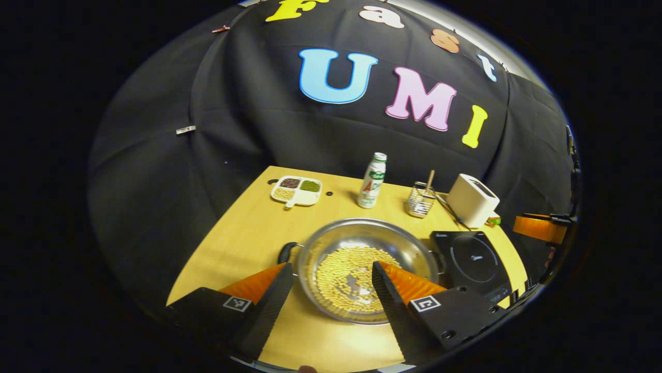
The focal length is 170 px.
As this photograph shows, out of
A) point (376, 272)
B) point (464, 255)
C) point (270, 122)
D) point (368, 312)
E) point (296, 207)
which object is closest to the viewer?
point (376, 272)

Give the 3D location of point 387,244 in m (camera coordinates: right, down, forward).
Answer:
(0.143, 0.159, 0.384)

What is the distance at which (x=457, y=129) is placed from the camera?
66.0 cm

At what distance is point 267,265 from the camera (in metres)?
0.30

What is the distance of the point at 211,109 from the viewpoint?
0.50m

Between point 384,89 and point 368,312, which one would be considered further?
point 384,89

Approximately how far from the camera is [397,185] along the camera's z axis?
2.500 ft

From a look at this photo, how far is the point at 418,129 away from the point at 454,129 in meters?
0.26

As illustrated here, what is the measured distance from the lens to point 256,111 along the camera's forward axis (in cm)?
57.6

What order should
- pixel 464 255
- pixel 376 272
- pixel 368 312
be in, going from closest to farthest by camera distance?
pixel 376 272
pixel 368 312
pixel 464 255

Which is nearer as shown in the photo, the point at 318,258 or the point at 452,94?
the point at 318,258

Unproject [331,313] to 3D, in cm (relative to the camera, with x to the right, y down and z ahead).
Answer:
(0.0, 20.9, 18.1)

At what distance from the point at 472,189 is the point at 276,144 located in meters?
0.85

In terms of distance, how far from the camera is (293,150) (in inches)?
28.06

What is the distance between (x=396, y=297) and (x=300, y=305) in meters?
0.25

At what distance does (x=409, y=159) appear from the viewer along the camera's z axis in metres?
0.77

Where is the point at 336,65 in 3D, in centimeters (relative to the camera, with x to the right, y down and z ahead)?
(2.3, -59.0, 51.0)

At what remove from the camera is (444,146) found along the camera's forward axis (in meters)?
0.72

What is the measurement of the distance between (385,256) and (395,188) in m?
0.43

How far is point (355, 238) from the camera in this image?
395 millimetres

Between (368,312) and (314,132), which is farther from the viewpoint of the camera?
(314,132)

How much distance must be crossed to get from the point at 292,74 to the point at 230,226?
679 mm

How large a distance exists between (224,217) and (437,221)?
0.73 m
